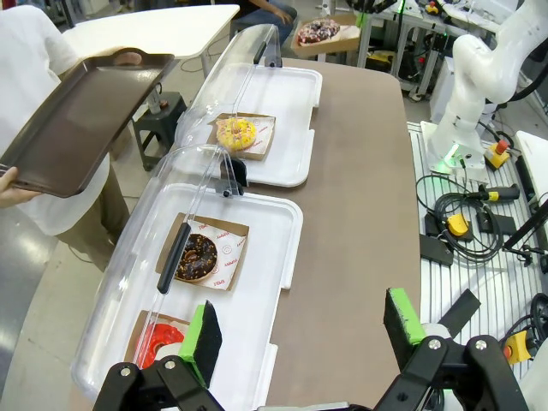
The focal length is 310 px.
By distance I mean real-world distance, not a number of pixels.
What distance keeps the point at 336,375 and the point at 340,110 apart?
0.654 metres

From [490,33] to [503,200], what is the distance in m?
1.799

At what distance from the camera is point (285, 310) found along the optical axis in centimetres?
51.7

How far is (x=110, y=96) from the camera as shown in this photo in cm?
54.3

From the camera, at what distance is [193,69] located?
101.30 inches

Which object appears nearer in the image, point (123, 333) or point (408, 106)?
point (123, 333)

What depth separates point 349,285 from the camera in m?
0.540

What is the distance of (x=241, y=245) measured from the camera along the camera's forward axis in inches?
22.68

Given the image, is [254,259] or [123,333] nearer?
[123,333]

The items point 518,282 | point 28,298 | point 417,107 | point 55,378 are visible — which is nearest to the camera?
point 518,282

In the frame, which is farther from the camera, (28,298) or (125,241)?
(28,298)

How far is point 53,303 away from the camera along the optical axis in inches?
53.24

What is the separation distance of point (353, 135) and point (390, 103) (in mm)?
209

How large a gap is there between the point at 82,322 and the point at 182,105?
130.9cm

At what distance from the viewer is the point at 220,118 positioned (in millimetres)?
551

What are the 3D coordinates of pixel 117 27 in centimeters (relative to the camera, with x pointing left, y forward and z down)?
(81.3, 129.0, -95.3)

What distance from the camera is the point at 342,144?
2.411 feet

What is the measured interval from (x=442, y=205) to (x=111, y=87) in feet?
2.913

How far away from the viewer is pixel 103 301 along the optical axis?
37.3 cm

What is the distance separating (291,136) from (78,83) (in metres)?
0.530

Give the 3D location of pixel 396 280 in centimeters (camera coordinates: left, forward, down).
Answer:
(-23.5, 54.3, 13.4)

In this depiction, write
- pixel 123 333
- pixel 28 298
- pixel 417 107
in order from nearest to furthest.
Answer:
pixel 123 333
pixel 28 298
pixel 417 107

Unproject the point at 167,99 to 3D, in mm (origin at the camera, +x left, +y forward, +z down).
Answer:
(603, 1637, -628)
